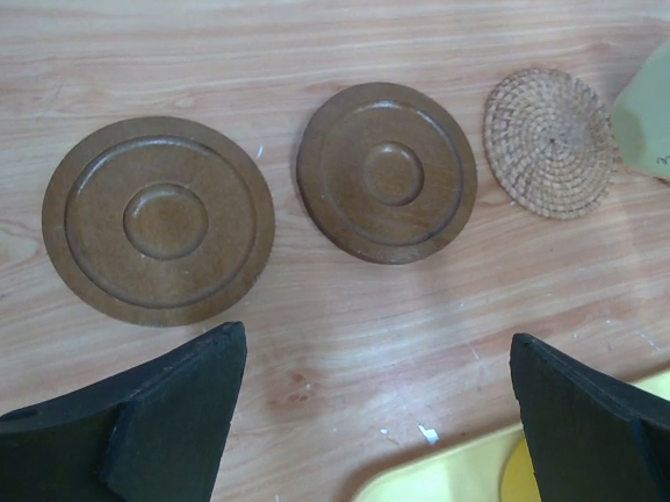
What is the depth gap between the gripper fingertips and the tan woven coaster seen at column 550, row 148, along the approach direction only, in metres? 0.188
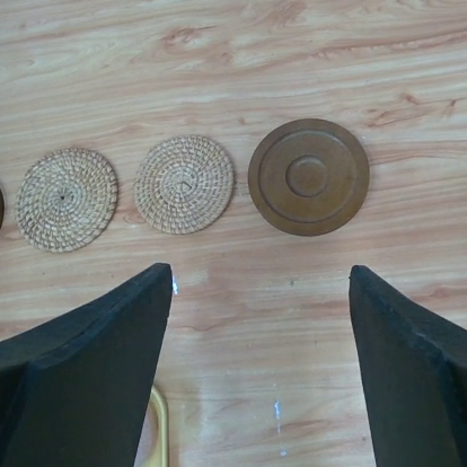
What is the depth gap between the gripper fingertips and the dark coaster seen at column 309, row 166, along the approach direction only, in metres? 0.214
